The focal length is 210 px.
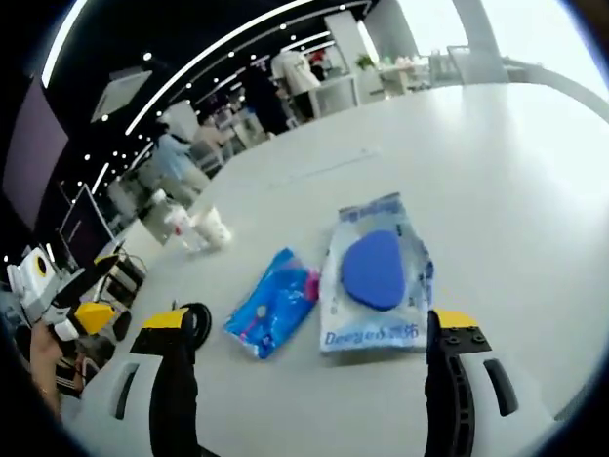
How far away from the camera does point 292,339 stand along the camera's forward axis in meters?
0.213

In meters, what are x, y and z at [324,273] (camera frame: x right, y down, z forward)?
(0.024, 0.054, 0.241)

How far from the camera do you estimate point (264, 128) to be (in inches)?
94.06

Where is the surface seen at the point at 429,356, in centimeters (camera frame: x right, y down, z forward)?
(5.6, 5.9, 6.8)

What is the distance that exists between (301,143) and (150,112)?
5472mm

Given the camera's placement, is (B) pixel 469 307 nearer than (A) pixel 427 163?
Yes

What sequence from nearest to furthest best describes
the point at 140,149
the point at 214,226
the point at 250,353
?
the point at 250,353
the point at 214,226
the point at 140,149

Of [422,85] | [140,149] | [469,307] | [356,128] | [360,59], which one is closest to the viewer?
[469,307]

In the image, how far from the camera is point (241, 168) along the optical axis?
84.0 cm

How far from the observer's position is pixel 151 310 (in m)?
0.371

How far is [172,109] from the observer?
3.546 metres

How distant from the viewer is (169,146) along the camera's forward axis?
2.080 metres

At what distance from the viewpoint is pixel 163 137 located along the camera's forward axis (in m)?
2.014

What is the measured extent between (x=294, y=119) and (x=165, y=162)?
1775 millimetres

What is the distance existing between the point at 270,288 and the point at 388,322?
0.139 meters

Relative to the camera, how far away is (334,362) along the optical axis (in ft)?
0.573

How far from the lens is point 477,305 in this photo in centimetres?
14.2

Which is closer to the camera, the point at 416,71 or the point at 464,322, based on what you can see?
the point at 464,322

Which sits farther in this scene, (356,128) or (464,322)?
(356,128)

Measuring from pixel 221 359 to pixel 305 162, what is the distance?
0.513 m

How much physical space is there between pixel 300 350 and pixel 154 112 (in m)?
6.016

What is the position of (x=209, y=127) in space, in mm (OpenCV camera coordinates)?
(-1381, -1444, 2499)

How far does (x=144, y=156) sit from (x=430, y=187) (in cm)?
603.4
